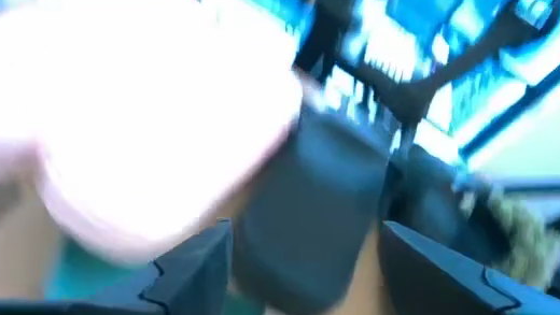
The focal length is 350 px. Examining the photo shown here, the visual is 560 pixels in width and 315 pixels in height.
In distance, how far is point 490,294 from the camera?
62 mm

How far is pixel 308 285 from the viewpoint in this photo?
0.153 metres

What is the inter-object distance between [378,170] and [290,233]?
10.3cm

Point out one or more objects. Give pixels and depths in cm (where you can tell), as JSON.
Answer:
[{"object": "pink slides", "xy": [139, 138]}, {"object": "black slide", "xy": [312, 213], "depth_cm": 18.6}]

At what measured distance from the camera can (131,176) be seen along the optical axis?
0.149 m

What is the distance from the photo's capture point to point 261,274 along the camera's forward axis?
5.85 inches

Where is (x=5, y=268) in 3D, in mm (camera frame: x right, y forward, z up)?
(-202, 246, -82)

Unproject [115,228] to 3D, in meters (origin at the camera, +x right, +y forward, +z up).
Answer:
(-0.067, 0.138, -0.029)

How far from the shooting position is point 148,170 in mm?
154

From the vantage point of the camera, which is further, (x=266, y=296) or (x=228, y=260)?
(x=266, y=296)

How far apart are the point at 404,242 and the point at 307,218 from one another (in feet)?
0.322

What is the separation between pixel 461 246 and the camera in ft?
0.769

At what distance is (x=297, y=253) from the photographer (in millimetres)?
163

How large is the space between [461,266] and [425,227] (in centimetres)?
16.7

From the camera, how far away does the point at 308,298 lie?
0.492 ft

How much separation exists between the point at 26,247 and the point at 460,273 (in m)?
0.305

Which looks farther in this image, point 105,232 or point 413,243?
point 105,232

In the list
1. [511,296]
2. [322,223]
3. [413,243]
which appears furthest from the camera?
[322,223]
